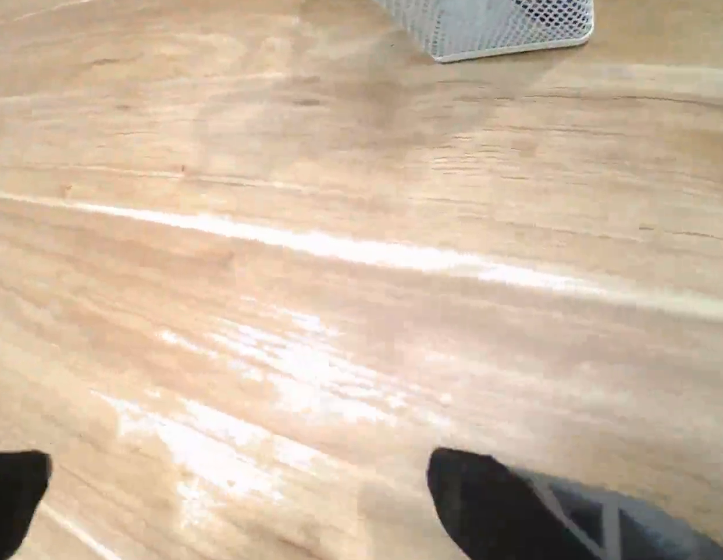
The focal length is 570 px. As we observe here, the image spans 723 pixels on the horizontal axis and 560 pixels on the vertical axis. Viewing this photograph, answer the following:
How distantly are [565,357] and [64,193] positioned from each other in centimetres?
33.2

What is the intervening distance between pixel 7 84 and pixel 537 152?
0.445 metres

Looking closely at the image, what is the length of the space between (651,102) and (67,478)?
358 millimetres

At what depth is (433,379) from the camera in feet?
0.778

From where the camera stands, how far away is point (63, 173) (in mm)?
376

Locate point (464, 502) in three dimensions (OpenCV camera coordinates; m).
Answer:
(0.020, 0.040, 0.104)

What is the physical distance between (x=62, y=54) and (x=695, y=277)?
0.441 metres

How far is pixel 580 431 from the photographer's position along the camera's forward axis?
0.212 m

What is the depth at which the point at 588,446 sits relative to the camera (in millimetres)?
210

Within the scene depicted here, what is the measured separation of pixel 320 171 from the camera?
0.282 m

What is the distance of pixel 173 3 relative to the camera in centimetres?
36.0

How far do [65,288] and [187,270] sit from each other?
10.9 centimetres

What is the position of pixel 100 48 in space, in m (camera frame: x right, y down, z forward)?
(-0.186, -0.174, 0.387)

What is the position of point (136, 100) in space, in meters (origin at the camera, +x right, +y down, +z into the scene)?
(-0.144, -0.121, 0.355)

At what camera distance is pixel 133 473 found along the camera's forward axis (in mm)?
292

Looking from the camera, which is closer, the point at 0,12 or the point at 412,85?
the point at 412,85

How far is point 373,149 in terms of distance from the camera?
272 mm

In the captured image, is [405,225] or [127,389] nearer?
[405,225]

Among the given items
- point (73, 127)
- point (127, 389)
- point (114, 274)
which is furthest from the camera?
point (73, 127)

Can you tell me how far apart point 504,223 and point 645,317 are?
63 millimetres

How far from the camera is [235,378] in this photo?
27.7cm

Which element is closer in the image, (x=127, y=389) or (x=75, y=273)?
(x=127, y=389)

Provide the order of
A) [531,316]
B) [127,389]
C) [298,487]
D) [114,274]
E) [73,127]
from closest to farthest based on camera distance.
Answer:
[531,316] → [298,487] → [127,389] → [114,274] → [73,127]
